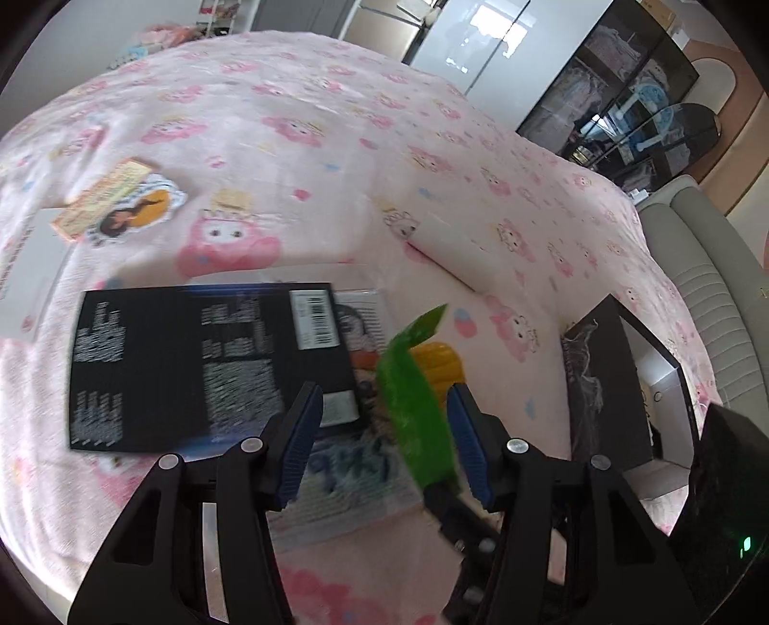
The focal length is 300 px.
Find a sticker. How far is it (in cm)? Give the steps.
Position in the image: (313, 318)
Endpoints: (294, 321), (333, 315)
Span in pixels = √((333 - 294)² + (321 - 315)²) = 39 px
True span ≈ 2.6 cm
Depth = focal length × true span / span in pixels = 300 × 2.6 / 39 = 20.0 cm
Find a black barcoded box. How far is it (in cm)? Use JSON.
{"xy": [191, 369], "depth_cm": 13.4}
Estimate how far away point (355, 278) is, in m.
0.248
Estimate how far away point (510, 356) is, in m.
0.282
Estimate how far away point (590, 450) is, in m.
0.240
